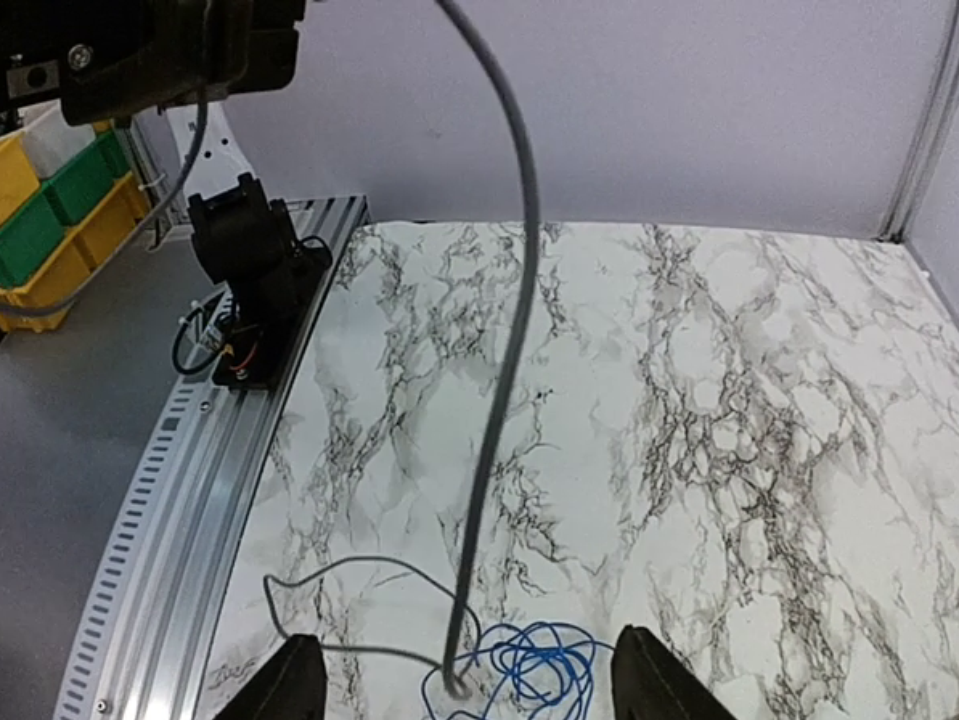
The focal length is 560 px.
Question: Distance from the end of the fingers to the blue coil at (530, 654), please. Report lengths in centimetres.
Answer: About 25 centimetres straight-line.

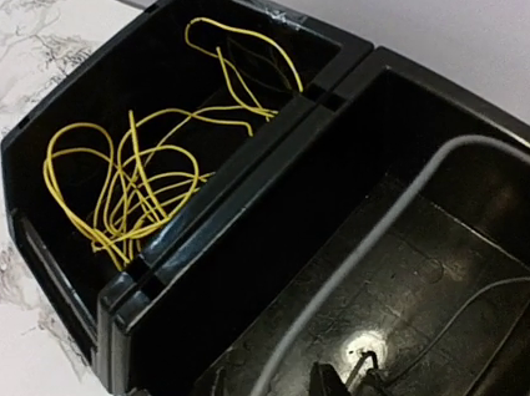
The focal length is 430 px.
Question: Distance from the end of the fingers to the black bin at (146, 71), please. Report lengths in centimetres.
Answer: About 18 centimetres straight-line.

